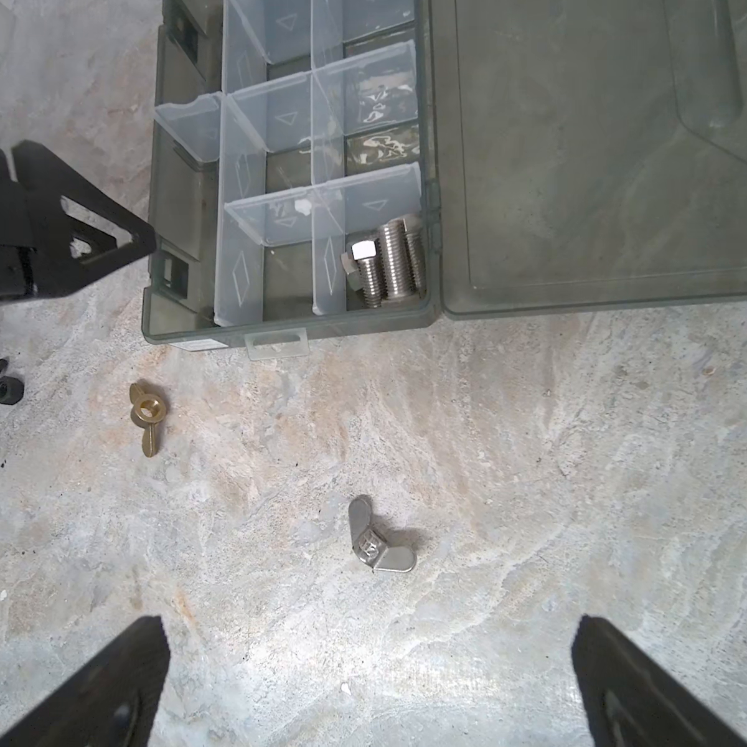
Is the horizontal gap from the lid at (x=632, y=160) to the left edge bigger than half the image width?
yes
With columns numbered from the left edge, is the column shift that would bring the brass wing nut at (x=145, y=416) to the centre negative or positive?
positive
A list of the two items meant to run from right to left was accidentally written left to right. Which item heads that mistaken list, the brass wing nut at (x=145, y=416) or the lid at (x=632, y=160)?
the brass wing nut
